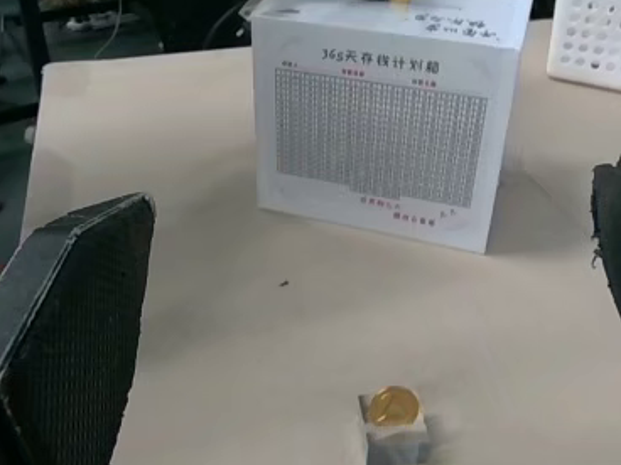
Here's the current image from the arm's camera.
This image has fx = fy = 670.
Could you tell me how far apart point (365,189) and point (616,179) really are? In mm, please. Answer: 350 mm.
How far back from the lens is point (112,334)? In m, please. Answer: 0.084 m.
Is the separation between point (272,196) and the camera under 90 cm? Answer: Yes.
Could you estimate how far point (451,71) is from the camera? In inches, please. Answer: 15.0 in.
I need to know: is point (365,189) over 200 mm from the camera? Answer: Yes.
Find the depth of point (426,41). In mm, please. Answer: 379 mm.
